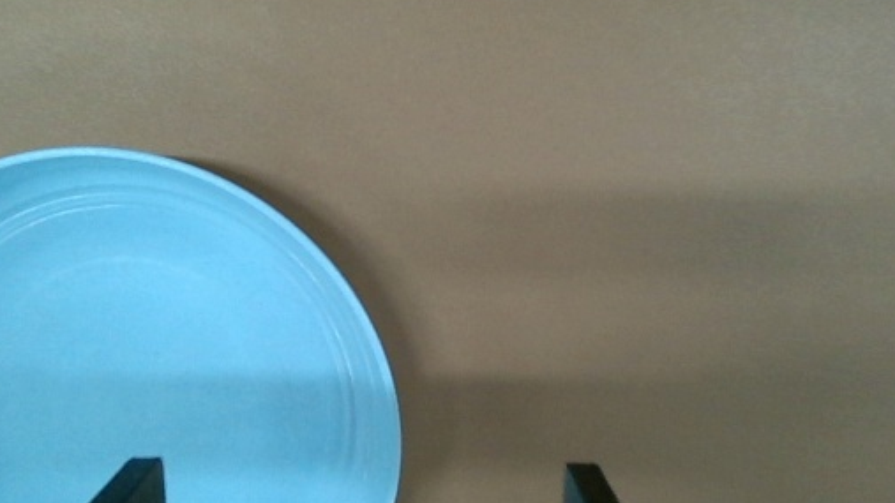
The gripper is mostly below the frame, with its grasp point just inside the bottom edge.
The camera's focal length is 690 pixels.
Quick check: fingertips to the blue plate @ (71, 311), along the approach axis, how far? 84 mm
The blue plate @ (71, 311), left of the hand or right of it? Left
